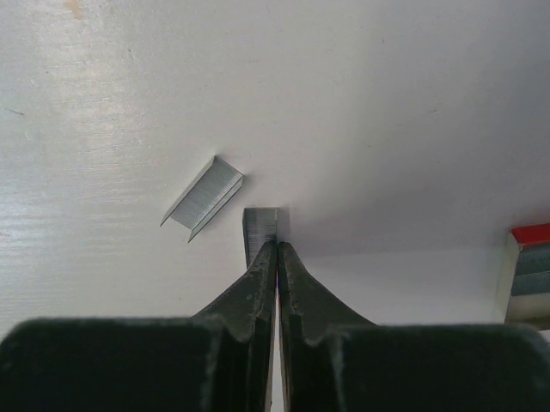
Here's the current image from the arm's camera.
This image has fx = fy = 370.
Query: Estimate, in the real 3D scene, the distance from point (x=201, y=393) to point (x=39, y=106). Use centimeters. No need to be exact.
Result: approximately 12 cm
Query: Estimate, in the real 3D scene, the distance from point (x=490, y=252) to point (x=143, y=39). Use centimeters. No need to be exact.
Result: approximately 15 cm
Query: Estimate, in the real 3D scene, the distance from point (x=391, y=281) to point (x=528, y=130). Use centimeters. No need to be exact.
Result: approximately 8 cm
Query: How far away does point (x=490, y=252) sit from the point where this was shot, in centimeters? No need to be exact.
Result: approximately 15 cm
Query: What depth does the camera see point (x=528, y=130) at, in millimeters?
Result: approximately 119 mm
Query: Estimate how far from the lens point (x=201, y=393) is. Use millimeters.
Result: approximately 30 mm
